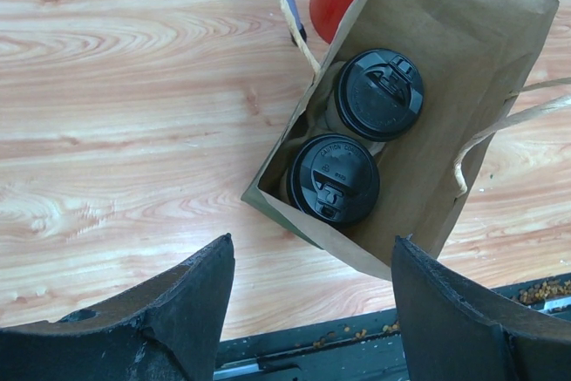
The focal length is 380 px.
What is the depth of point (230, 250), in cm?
13.8
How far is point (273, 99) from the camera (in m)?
0.475
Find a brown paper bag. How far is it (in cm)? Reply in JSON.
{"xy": [470, 30], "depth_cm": 30.2}
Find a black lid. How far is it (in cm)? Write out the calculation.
Position in the image: (333, 170)
Opposite edges: (295, 159), (377, 198)
Span in pixels = √((377 - 295)² + (198 - 159)²) = 91 px
Real span ≈ 8.4 cm
Depth = focal length × real span / span in pixels = 380 × 8.4 / 91 = 35.1 cm
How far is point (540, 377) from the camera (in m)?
0.054
